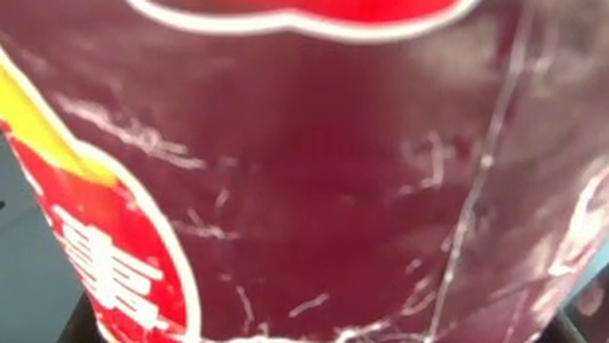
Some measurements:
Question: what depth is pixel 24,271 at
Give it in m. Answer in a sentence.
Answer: The camera sees pixel 24,271 at a depth of 0.274 meters.

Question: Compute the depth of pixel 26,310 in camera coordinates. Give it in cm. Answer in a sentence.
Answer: From the viewpoint of this photo, pixel 26,310 is 25.9 centimeters away.

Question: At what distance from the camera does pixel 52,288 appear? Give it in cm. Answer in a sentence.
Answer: In this image, the depth of pixel 52,288 is roughly 26.9 centimeters.

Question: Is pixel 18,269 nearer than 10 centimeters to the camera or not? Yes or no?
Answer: no

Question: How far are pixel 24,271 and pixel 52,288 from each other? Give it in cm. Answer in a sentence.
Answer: The actual distance between pixel 24,271 and pixel 52,288 is close to 1.7 centimeters.

